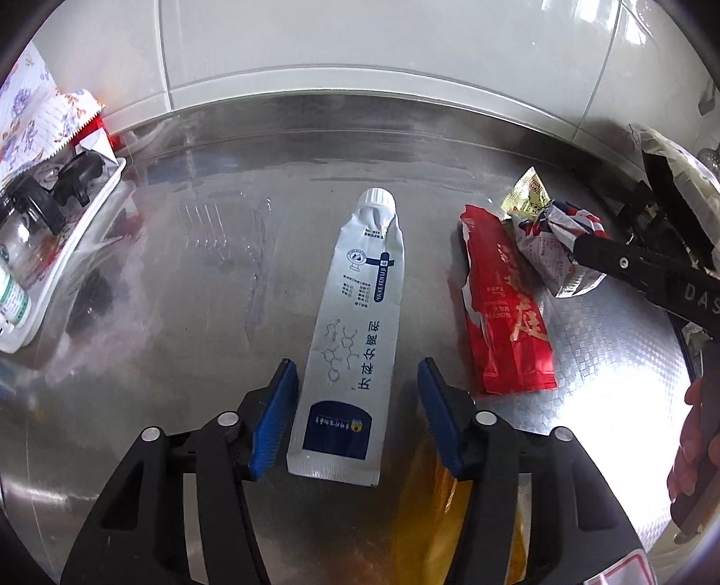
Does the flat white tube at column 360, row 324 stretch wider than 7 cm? nope
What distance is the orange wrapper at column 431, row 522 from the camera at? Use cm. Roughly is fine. 9
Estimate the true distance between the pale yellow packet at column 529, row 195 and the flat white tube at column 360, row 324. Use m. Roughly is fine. 0.21
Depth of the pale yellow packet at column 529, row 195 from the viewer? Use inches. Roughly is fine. 8
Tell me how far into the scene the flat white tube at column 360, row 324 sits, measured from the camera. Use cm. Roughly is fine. 13
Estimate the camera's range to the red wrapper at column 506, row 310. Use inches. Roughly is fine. 6
